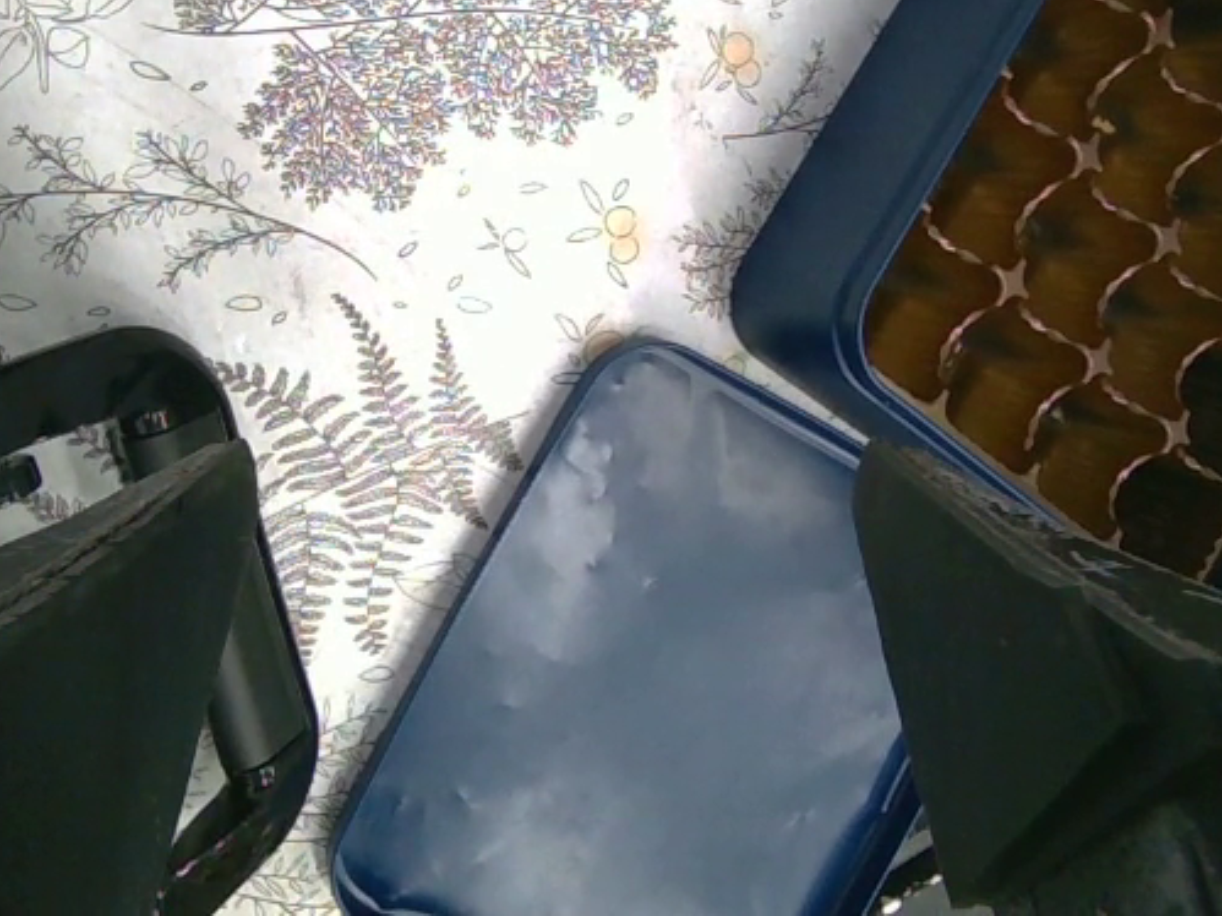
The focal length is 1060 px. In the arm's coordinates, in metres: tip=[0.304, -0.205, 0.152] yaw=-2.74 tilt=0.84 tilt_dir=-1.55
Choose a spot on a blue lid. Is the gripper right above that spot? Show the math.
Blue lid: at (637, 758)
Where the gripper would land: (363, 354)
Offset right in the picture ~ 0.082 m
Offset up in the picture ~ -0.131 m
Picture right, in the arm's axes = (cos(yaw), sin(yaw)) = (cos(-2.74), sin(-2.74)) = (-0.920, -0.391)
Picture up, in the arm's axes = (-sin(yaw), cos(yaw)) = (0.391, -0.920)
Move = offset right * picture right + offset up * picture up = 0.082 * (-0.920, -0.391) + (-0.131) * (0.391, -0.920) = (-0.127, 0.088) m
New position = tip + move = (0.304, -0.205) + (-0.127, 0.088) = (0.177, -0.117) m
Length of the move = sqrt((-0.127)**2 + 0.088**2) = 0.155 m
Lined up (within 0.02 m)? 0.155 >= 0.02, so no
